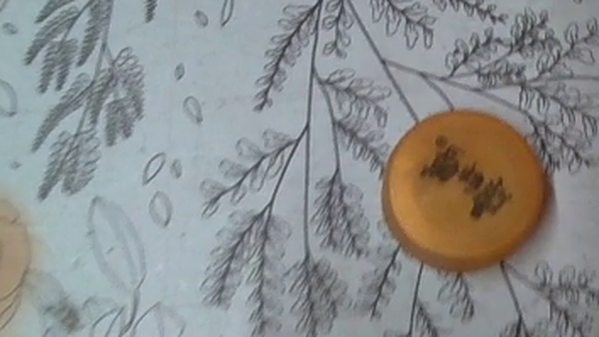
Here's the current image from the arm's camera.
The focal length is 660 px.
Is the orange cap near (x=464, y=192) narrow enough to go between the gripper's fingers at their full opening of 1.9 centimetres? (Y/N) N
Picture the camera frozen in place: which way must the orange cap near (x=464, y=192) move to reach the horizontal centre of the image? left
